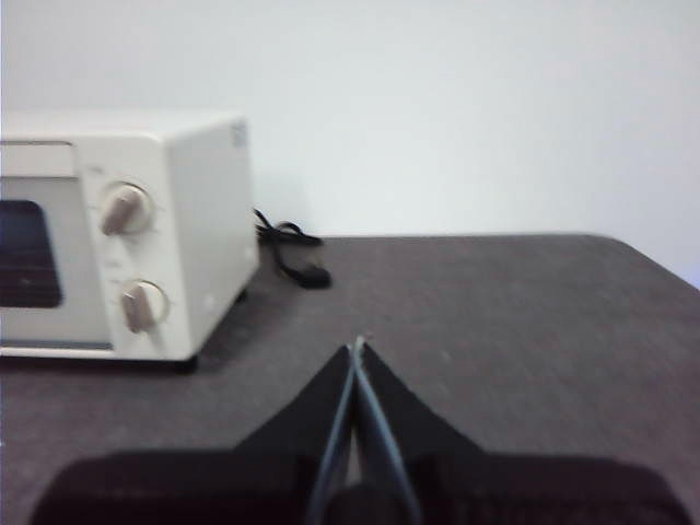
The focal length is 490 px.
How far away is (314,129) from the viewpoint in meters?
0.732

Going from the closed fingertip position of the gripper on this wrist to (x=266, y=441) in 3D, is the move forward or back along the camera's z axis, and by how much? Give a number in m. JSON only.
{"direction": "back", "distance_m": 0.052}

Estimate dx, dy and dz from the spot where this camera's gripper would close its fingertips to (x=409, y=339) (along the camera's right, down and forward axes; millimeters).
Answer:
(50, 51, 347)

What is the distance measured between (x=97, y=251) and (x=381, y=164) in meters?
0.470

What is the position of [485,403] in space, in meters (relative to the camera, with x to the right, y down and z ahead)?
(0.100, 0.112, 0.390)

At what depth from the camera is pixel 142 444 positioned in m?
0.347

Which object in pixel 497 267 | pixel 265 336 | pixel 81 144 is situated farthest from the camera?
pixel 497 267

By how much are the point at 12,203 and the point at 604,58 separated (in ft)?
2.364

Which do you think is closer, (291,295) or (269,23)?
(291,295)

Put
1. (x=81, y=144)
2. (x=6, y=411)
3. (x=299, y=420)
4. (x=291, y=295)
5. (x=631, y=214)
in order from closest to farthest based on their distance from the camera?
1. (x=299, y=420)
2. (x=81, y=144)
3. (x=6, y=411)
4. (x=291, y=295)
5. (x=631, y=214)

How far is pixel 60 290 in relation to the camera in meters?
0.385

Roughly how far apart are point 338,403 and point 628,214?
2.652 feet

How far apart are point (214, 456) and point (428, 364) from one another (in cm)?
39.8

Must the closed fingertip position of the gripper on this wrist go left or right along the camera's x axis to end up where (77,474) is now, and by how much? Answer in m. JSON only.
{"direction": "left", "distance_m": 0.031}

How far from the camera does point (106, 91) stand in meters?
0.717

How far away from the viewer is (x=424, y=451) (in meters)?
0.079

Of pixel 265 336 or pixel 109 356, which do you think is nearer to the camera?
pixel 109 356

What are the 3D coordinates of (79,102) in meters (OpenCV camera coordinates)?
(-0.408, -0.232, 0.723)

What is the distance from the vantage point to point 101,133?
0.332 metres

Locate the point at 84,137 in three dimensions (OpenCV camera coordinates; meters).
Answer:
(-0.184, -0.083, 0.333)

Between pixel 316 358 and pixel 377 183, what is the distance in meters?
0.380

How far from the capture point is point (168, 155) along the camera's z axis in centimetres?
34.2

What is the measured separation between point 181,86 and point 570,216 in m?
0.619

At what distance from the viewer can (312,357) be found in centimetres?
45.3

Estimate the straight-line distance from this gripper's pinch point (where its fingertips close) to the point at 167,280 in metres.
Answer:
0.277

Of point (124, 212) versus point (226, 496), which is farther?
point (124, 212)

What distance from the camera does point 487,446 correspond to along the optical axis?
34.5 centimetres
